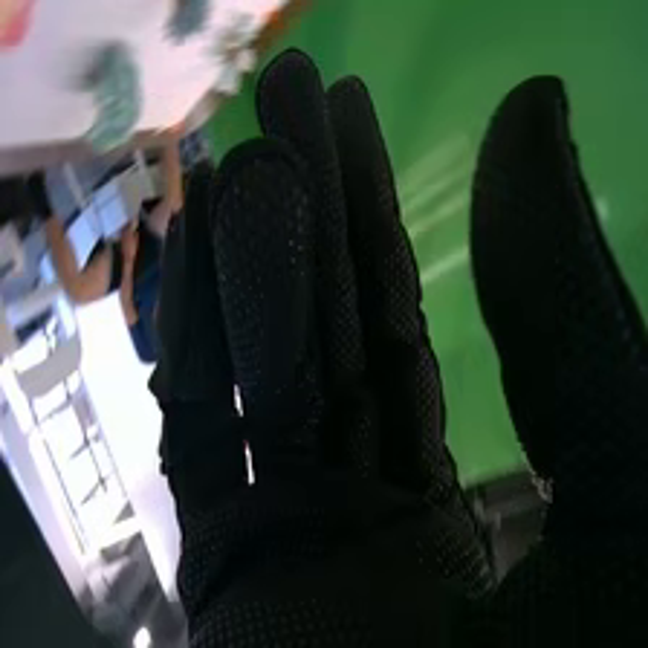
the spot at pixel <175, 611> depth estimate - 353 centimeters
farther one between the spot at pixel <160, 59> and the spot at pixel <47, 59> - the spot at pixel <160, 59>
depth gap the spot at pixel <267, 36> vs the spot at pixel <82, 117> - 10 centimeters
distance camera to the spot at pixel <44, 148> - 26 centimeters
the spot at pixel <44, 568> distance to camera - 76 centimeters
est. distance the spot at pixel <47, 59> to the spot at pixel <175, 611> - 410 centimeters
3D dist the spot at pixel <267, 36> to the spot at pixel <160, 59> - 13 centimeters
